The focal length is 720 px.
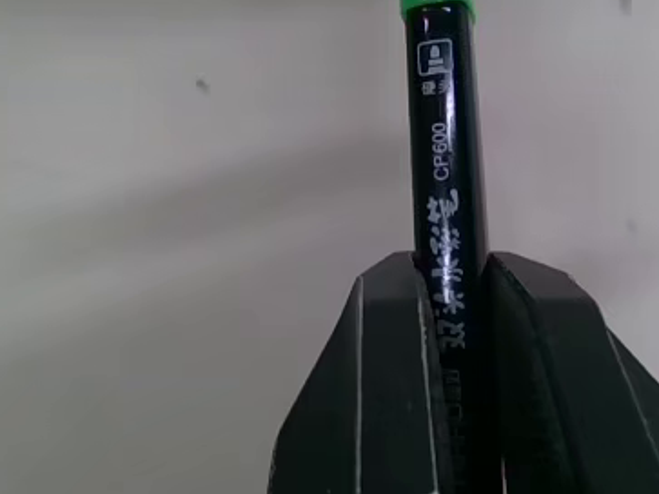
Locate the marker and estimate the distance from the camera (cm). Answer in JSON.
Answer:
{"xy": [445, 160], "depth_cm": 9.4}

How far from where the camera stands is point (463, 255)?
0.091 metres

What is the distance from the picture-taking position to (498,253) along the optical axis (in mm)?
91

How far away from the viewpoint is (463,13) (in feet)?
0.326

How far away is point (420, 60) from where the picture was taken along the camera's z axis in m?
0.098

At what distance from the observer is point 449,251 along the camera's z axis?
9.2cm

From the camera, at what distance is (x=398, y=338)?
2.83 inches

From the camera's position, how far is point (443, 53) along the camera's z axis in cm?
9.7

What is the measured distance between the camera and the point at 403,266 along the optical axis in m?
0.089
